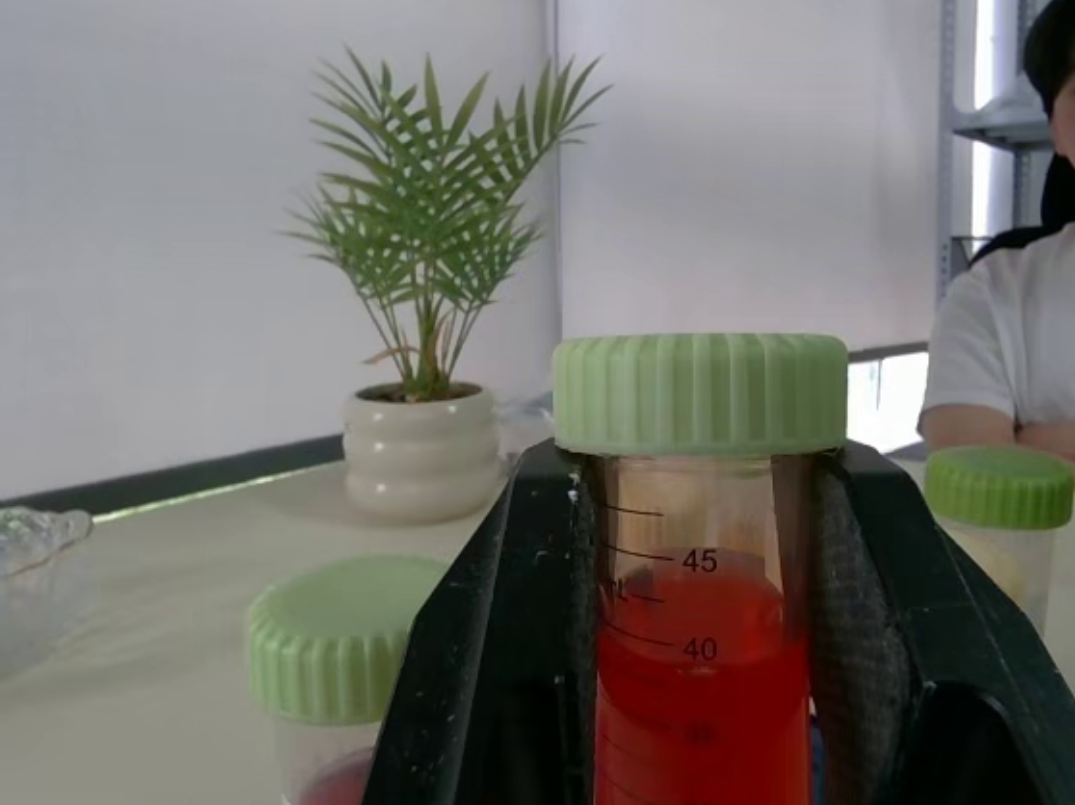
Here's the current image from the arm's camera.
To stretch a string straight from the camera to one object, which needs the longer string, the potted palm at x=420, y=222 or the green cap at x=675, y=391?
the potted palm

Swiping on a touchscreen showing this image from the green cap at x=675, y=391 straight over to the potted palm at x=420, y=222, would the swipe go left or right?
left

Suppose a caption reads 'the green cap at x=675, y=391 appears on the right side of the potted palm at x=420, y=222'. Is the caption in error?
no

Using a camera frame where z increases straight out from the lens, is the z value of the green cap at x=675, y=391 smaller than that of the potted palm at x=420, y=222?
yes

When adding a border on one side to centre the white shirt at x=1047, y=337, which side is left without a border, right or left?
left

